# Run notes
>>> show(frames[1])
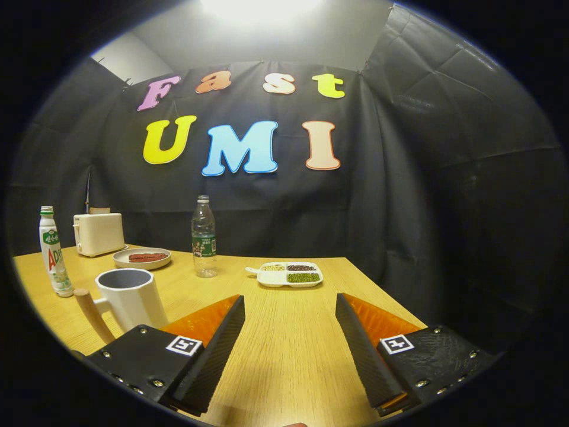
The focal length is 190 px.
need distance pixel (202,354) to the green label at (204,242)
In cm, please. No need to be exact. 42 centimeters
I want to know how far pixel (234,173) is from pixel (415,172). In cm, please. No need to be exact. 75 centimeters
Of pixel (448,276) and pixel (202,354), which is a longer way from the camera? pixel (448,276)
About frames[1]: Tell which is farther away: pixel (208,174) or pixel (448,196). pixel (208,174)
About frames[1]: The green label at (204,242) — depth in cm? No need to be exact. 45 centimeters
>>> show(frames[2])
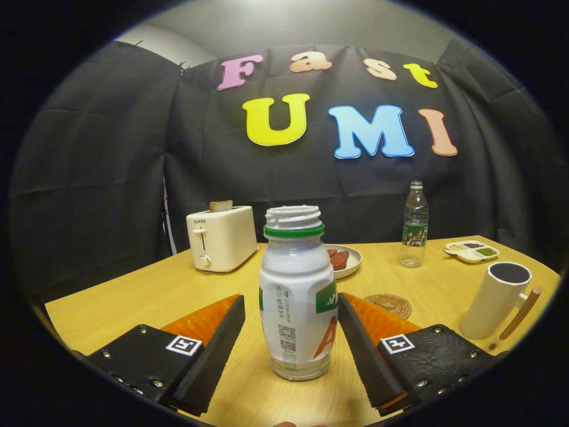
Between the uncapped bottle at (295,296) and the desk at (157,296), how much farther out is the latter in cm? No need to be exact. 18 centimeters
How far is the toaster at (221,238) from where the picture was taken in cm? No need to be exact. 41 centimeters
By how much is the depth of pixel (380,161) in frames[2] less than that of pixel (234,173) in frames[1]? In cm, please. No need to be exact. 12 centimeters
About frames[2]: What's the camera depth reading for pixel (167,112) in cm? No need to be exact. 76 centimeters
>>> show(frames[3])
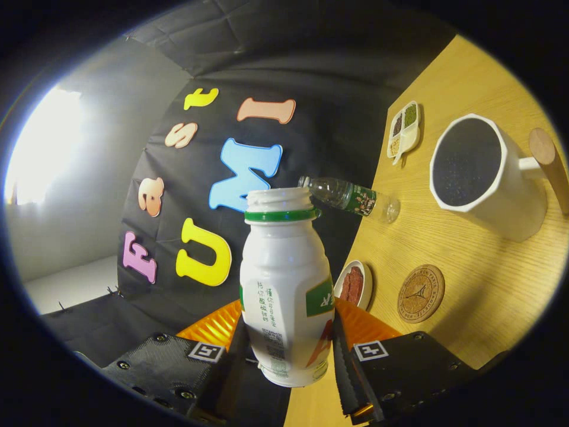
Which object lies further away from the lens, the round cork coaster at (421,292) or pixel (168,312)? pixel (168,312)
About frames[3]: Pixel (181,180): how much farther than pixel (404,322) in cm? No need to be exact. 72 centimeters
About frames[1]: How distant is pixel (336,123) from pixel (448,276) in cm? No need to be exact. 91 centimeters
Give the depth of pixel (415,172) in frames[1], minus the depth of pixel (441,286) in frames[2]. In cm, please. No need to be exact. 37 centimeters
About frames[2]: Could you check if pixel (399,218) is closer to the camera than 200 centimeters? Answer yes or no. yes
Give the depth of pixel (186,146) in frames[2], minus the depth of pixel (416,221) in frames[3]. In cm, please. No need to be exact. 54 centimeters
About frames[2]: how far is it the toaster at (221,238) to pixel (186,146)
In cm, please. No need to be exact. 66 centimeters
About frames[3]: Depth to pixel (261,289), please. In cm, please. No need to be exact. 9 centimeters
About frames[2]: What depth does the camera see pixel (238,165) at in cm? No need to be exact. 81 centimeters
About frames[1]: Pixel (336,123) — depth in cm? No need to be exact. 84 centimeters
